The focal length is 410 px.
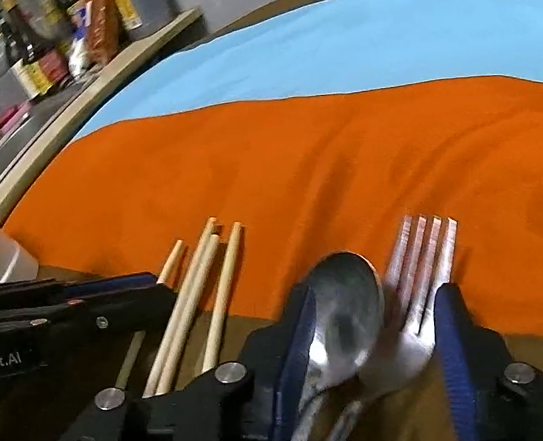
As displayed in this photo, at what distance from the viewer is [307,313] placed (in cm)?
11.1

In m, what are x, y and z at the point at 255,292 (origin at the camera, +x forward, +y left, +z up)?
(0.167, 0.007, -0.029)

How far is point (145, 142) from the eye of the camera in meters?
0.312

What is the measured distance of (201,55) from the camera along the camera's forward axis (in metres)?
0.404

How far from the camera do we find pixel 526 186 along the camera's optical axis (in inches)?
5.57

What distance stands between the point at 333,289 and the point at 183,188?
0.140 m

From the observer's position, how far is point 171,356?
15.7cm

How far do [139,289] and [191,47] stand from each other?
1.267 feet

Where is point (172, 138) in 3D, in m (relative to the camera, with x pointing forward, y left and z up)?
(0.295, 0.075, 0.059)

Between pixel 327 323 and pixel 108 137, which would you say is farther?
pixel 108 137

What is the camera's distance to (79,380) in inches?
6.96

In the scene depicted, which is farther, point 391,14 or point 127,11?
point 127,11

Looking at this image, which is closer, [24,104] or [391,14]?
[391,14]

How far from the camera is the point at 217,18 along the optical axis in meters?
0.766

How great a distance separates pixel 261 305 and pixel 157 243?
0.088 m

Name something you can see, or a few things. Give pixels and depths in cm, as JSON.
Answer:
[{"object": "spoon", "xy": [346, 315], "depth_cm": 12.6}, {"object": "chopsticks", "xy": [197, 283], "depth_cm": 18.1}]

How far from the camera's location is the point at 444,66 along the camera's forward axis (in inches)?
8.55

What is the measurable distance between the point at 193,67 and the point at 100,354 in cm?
29.0
